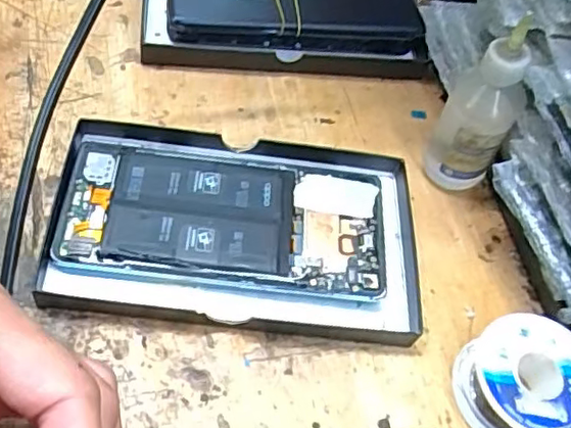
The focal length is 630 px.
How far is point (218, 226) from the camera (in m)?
0.31
